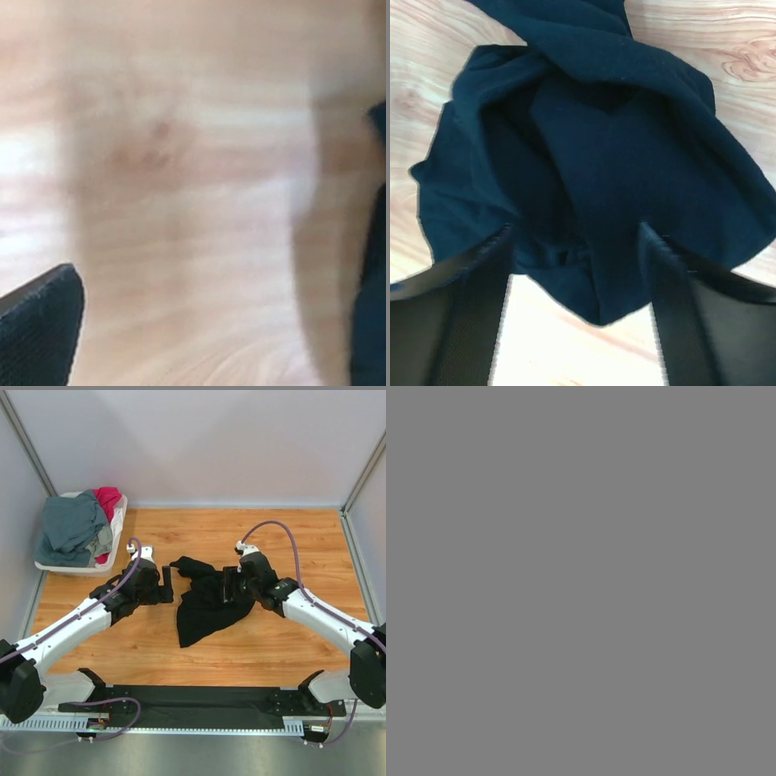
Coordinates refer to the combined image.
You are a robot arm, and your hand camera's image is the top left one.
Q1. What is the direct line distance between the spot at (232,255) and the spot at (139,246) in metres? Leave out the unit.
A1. 0.038

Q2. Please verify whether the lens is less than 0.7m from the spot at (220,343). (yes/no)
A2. yes

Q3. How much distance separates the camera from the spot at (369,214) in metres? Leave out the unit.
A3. 0.282

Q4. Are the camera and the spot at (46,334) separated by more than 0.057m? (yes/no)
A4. yes

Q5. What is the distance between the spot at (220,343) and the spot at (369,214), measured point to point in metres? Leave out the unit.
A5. 0.082

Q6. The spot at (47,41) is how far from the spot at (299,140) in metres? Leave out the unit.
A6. 0.105

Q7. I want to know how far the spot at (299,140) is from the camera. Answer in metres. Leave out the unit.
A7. 0.277

